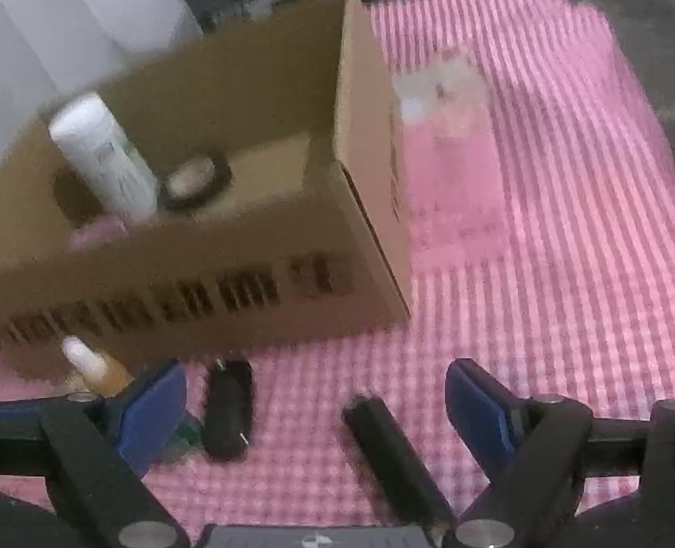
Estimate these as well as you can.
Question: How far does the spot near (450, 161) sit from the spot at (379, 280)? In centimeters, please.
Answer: 14.6 cm.

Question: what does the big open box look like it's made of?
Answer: It looks like brown cardboard.

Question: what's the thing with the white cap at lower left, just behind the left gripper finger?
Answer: a small orange-brown bottle

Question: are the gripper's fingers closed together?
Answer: No, they're spread apart with a gap between them.

